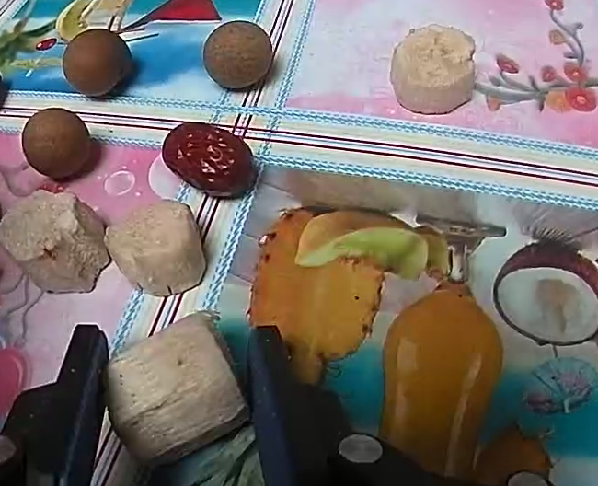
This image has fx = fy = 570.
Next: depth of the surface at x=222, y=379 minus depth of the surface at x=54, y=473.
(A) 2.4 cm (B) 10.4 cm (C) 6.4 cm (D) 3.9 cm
D
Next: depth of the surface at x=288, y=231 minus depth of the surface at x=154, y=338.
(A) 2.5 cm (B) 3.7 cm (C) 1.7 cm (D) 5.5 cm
B
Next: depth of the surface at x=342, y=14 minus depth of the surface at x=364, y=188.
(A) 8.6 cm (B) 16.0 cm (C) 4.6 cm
C
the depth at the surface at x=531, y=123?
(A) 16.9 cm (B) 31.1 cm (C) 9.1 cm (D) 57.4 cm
A
